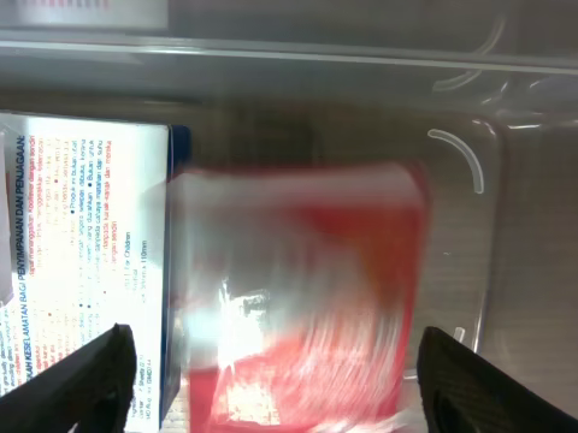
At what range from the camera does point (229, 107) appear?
14.2 cm

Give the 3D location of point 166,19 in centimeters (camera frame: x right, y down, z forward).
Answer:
(-4.3, -6.9, 13.5)

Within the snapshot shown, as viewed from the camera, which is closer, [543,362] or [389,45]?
[389,45]

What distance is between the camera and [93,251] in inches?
4.58

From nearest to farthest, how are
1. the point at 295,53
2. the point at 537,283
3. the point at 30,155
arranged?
the point at 30,155 → the point at 295,53 → the point at 537,283

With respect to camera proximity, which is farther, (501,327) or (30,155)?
(501,327)

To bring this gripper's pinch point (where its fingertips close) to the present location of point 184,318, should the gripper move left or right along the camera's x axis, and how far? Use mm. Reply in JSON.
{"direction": "left", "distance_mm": 30}

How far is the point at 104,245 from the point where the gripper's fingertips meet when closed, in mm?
62

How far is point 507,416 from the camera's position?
62 mm

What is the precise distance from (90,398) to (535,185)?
0.163 m

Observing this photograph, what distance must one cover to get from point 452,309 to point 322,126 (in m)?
0.090

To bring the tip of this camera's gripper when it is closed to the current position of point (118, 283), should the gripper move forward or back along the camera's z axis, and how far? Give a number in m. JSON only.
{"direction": "forward", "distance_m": 0.023}

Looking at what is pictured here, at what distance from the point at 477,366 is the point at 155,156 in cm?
9.6

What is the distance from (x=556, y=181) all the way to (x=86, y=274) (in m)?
0.173

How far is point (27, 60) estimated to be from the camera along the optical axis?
135mm

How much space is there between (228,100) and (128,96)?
3.6cm

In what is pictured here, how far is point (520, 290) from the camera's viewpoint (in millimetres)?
161

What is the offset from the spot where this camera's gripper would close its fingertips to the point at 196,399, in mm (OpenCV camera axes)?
(-28, 27, 35)

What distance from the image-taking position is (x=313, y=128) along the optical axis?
14.4cm

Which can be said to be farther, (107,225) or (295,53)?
(295,53)

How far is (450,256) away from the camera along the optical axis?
156 mm

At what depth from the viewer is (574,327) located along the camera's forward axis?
165 mm

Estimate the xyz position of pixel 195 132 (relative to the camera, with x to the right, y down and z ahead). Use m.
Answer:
(-0.034, -0.031, 0.142)

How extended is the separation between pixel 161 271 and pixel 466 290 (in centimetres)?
11.8

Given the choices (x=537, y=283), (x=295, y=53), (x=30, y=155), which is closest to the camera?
(x=30, y=155)

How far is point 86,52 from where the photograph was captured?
135 millimetres

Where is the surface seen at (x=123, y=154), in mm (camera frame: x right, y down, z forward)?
(-49, -18, 113)
